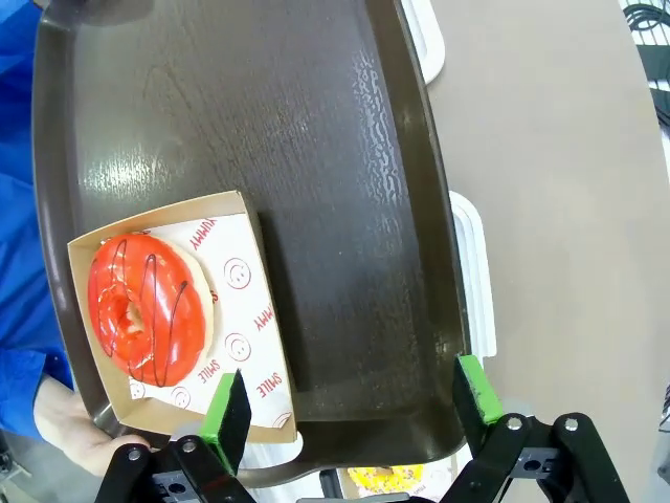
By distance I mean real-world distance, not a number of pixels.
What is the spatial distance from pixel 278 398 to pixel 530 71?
1.286ft

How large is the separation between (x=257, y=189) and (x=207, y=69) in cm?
8.2

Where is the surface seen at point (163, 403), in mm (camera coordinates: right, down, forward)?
(-110, 95, 214)

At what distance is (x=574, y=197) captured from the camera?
34.5 cm

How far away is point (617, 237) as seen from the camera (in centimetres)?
33.6

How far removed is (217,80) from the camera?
198 millimetres

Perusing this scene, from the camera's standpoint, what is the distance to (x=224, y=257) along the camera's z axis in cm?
18.7

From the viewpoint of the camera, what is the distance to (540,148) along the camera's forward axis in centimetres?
34.7

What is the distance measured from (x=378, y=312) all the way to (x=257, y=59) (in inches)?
6.07

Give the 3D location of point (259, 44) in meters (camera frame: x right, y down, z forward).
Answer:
(-0.043, -0.119, 0.188)

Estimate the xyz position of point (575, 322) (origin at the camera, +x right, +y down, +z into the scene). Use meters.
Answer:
(0.269, 0.073, 0.361)

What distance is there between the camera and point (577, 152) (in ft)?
1.104

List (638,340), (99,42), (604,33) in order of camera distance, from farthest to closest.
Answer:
(638,340)
(604,33)
(99,42)

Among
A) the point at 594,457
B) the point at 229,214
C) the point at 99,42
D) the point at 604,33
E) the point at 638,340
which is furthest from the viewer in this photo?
the point at 638,340

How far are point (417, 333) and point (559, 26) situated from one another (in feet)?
1.264

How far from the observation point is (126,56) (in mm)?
215

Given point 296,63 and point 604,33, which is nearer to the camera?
point 296,63

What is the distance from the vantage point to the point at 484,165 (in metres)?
0.366

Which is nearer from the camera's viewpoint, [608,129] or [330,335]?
[330,335]

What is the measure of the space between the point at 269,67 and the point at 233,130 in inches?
1.59

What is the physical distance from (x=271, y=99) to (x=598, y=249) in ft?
1.197

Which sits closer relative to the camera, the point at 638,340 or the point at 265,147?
the point at 265,147

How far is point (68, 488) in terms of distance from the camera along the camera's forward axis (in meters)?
2.275
